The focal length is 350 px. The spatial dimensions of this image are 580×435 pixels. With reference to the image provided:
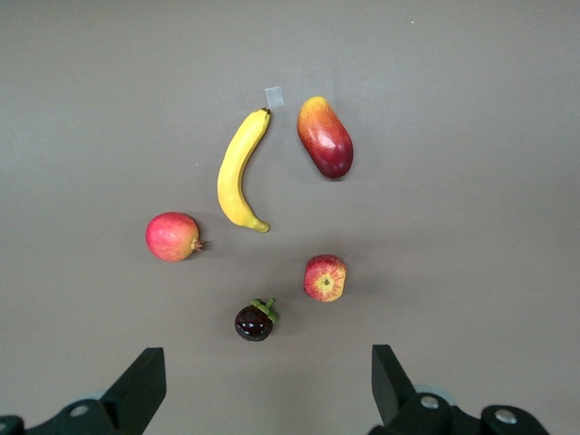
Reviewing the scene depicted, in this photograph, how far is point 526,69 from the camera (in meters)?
0.506

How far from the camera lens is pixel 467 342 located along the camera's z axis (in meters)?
0.582

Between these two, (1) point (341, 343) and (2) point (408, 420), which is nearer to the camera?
(2) point (408, 420)

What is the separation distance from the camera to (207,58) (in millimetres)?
535

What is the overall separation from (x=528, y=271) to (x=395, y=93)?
351 mm

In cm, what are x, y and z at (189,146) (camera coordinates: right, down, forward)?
(-16.4, -12.0, 56.0)

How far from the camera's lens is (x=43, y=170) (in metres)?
0.584

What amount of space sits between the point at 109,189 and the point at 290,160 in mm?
306

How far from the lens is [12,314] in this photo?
2.081ft

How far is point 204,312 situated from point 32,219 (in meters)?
0.337

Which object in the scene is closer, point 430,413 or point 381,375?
point 430,413

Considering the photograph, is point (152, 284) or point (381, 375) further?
point (152, 284)

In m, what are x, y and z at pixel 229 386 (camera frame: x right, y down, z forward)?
(-0.114, 0.297, 0.629)

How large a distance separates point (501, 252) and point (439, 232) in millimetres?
104

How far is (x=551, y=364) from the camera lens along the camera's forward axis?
0.577 m

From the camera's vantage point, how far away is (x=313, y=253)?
0.576 metres

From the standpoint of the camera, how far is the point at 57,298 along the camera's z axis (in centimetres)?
62.3

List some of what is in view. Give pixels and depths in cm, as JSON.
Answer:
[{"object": "lookalike red fruit", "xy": [173, 236], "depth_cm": 52.1}]
